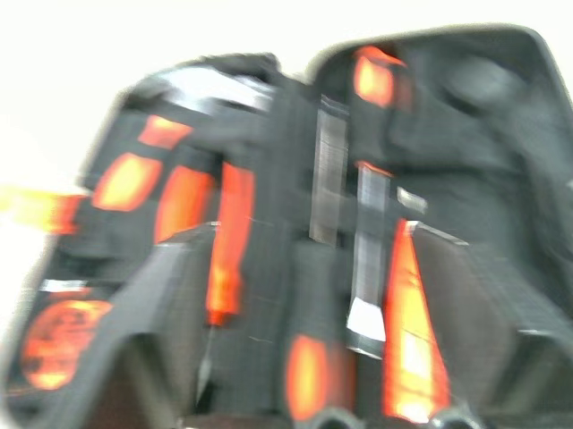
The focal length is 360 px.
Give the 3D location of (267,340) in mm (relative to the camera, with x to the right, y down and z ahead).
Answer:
(-8, 53, 148)

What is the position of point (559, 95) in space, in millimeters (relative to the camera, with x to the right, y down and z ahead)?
(134, -60, 171)

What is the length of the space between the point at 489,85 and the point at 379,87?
0.057 metres

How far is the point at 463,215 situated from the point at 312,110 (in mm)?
99

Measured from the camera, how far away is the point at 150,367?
61 millimetres

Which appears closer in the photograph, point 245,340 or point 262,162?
point 245,340

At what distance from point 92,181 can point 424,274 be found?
0.201 metres

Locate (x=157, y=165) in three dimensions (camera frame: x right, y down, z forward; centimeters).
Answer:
(-7.6, -3.0, 20.6)

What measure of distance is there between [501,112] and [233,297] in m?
0.162

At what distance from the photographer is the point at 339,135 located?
0.625 feet

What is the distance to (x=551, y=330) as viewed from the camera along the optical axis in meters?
0.058

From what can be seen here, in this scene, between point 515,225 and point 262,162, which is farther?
point 262,162

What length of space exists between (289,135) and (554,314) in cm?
15.4

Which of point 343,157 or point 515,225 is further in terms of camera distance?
point 343,157

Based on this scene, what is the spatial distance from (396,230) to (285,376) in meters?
0.080

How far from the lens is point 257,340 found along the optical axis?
0.149 meters

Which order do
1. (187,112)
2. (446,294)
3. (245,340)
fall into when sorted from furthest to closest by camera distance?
(187,112)
(245,340)
(446,294)

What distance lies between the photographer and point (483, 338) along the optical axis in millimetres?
66

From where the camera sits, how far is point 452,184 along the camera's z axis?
171 millimetres

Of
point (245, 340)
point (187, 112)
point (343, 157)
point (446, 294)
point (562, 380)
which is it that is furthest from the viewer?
point (187, 112)

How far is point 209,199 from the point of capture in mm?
192

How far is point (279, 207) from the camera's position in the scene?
0.173m

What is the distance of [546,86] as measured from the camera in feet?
0.577
